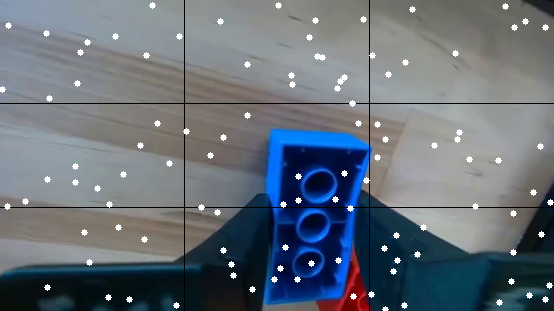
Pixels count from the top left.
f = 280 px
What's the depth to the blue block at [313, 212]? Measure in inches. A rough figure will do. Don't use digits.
four inches
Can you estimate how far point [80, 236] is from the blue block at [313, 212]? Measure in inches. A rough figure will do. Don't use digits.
four inches
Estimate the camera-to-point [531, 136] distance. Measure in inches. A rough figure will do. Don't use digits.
six inches
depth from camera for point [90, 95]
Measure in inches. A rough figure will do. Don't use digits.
four inches
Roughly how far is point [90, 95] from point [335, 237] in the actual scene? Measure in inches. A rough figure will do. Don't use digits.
four inches
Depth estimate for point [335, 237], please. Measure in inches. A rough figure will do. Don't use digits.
four inches
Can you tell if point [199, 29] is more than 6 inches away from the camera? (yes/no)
no
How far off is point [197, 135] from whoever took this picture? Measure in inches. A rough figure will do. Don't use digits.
four inches
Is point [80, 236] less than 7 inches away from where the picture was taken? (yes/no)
yes
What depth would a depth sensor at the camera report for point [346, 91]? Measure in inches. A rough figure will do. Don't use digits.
five inches
